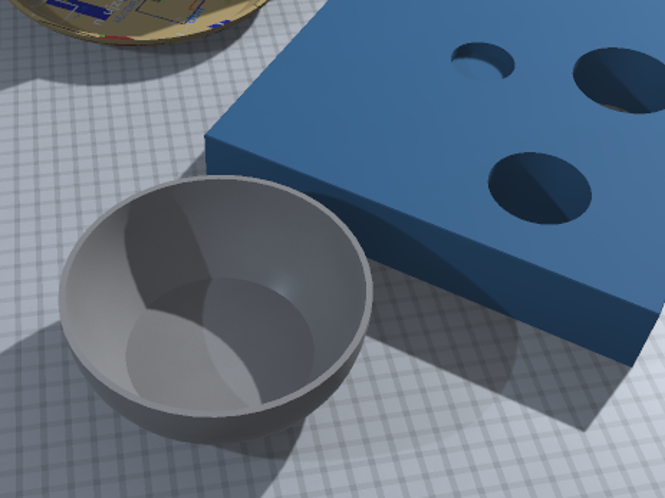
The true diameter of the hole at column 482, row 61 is 3.0 cm.
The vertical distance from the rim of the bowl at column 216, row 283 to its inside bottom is 4.0 cm.
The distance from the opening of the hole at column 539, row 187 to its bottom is 2.9 cm.
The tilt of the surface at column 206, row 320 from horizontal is 0°.
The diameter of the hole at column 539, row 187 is 4.2 cm.
